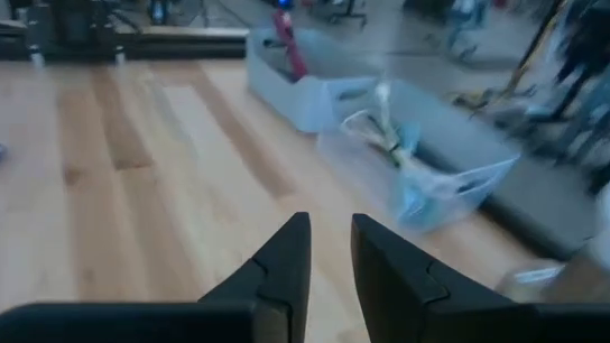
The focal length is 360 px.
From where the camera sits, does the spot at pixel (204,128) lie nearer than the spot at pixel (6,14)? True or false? true
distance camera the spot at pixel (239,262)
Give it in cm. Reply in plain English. The estimated depth of the spot at pixel (239,262) from the camera is 30.0 cm.
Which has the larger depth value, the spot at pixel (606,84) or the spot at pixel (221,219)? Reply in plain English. Given the spot at pixel (606,84) and the spot at pixel (221,219), the farther one from the lens is the spot at pixel (606,84).
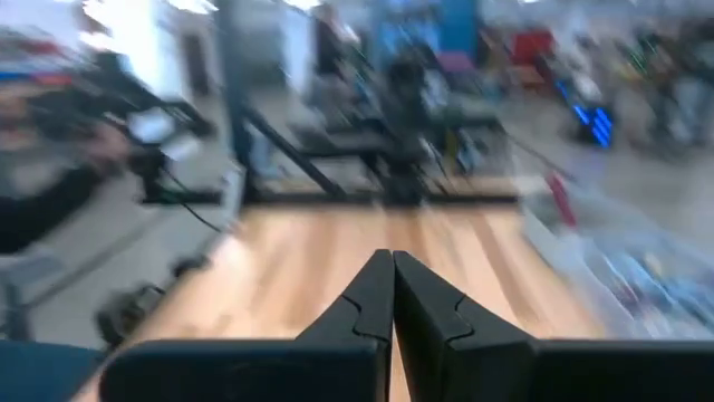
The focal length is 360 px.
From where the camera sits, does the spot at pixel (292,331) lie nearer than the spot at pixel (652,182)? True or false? true
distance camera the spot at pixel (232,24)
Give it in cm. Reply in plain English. The estimated depth of the spot at pixel (232,24) from the camera is 72.3 cm.
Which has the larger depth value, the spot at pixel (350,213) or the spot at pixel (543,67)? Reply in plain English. Given the spot at pixel (350,213) and the spot at pixel (543,67), the farther one from the lens is the spot at pixel (543,67).
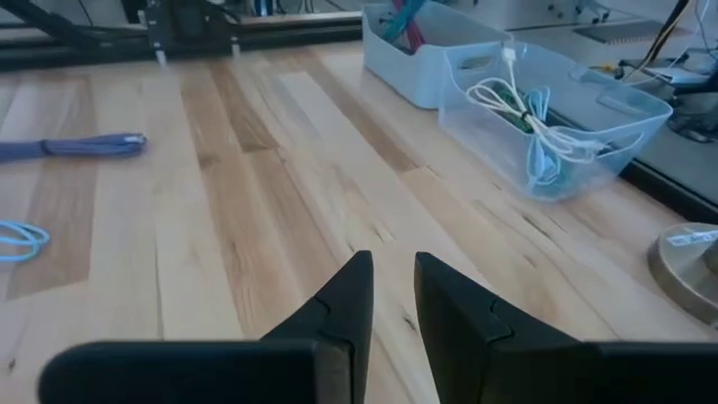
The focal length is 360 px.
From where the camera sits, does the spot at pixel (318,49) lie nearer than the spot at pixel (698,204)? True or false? false
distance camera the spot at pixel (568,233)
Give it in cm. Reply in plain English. The estimated depth of the spot at pixel (568,233) from the camera is 31.9 cm.
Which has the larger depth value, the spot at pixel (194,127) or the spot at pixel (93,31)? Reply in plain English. Given the spot at pixel (194,127) and the spot at pixel (93,31), the farther one from the lens is the spot at pixel (93,31).
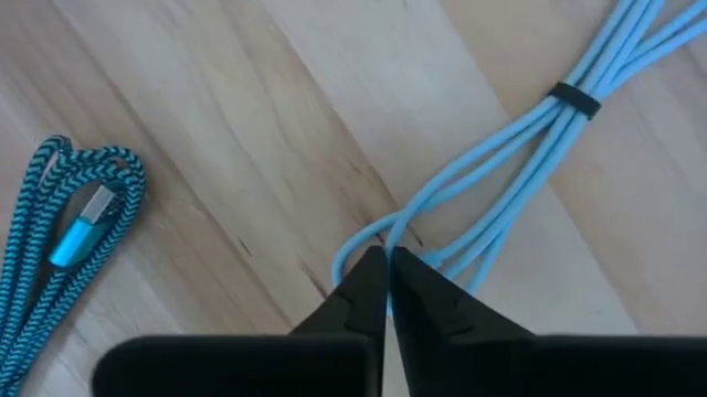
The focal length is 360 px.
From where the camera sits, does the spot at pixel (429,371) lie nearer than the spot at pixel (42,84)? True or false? true
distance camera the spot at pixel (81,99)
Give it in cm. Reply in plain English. The estimated depth of the spot at pixel (81,99) from the camera is 10.8 cm.
